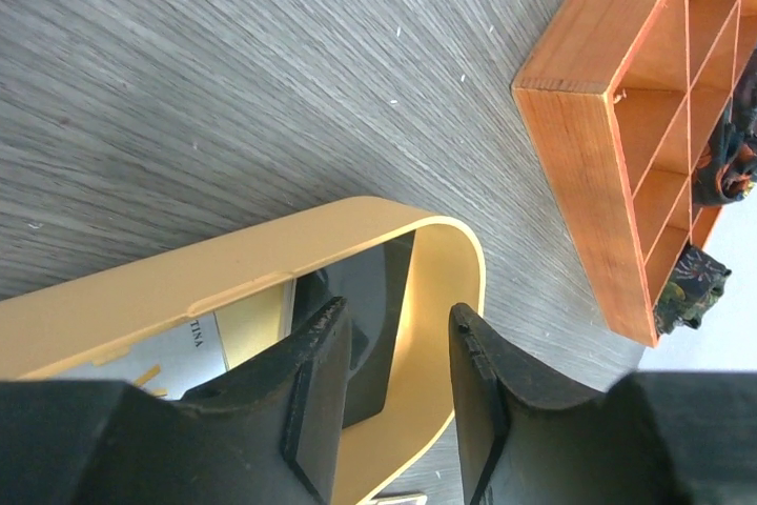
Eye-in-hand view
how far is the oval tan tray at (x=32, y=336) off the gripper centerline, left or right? 2.8 in to the left
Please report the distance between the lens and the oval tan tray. 3.5 in
